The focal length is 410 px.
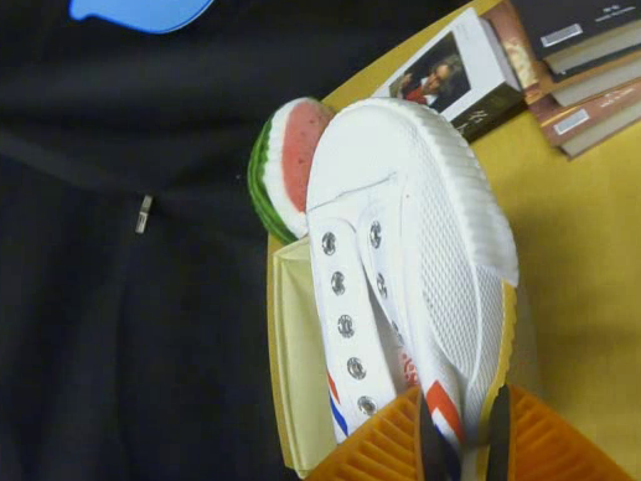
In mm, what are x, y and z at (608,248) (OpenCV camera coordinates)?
(259, 10, 304)

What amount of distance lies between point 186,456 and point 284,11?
1279 millimetres

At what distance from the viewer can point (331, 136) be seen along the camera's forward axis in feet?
0.564

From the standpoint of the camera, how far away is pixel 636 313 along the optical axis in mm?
265

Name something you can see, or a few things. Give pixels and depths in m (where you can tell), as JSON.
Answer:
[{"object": "white canvas shoe", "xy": [408, 253]}, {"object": "toy watermelon slice", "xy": [280, 169], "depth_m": 0.631}]

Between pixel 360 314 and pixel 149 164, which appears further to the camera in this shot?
pixel 149 164

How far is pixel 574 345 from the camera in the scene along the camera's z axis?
12.21 inches

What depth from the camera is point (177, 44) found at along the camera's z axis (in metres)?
0.766

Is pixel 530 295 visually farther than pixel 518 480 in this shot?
Yes

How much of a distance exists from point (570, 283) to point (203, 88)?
88.6 cm

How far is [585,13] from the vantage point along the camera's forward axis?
242 millimetres

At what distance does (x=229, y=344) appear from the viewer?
118.1 centimetres

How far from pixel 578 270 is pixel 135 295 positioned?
3.700 feet

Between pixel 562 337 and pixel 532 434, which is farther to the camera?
pixel 562 337

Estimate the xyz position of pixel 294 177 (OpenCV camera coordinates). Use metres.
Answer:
(-0.044, -0.109, 0.630)

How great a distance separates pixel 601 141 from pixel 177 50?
0.853 m

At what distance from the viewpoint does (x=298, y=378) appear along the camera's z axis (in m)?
0.394

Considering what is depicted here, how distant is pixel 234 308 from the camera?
122.9cm
